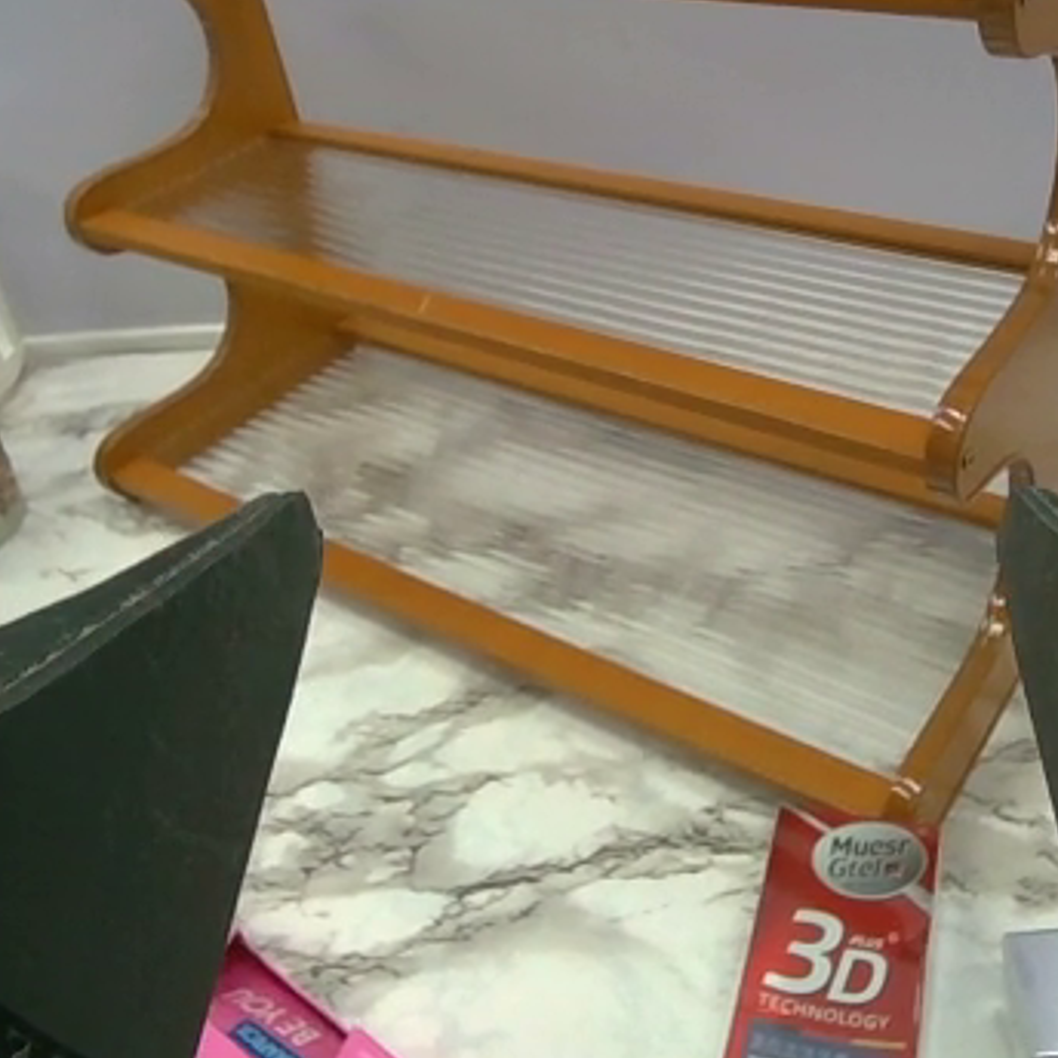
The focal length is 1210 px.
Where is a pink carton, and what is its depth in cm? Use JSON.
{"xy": [272, 1038], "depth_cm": 38.0}
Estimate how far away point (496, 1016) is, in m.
0.406
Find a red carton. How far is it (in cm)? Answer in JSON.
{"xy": [831, 985], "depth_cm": 36.3}
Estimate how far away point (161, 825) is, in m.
0.107
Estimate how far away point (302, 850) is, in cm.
47.1
